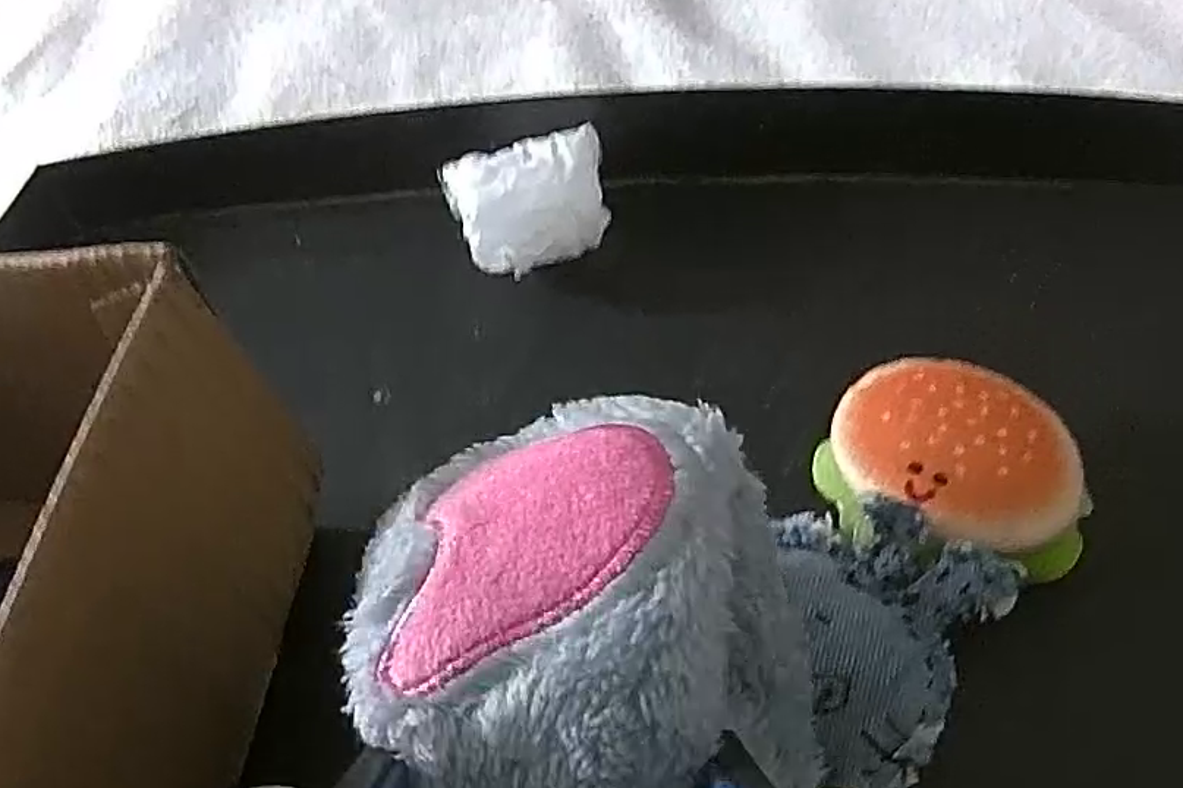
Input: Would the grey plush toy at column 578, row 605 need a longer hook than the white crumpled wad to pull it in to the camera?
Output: No
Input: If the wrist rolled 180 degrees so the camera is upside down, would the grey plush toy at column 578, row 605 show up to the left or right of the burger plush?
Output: Right
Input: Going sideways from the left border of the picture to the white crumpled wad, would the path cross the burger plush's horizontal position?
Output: No
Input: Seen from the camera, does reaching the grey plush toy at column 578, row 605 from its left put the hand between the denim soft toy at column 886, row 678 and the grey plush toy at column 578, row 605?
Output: No
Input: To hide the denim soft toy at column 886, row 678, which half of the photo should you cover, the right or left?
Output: Right
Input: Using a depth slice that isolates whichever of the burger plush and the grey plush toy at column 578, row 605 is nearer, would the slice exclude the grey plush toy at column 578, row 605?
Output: No
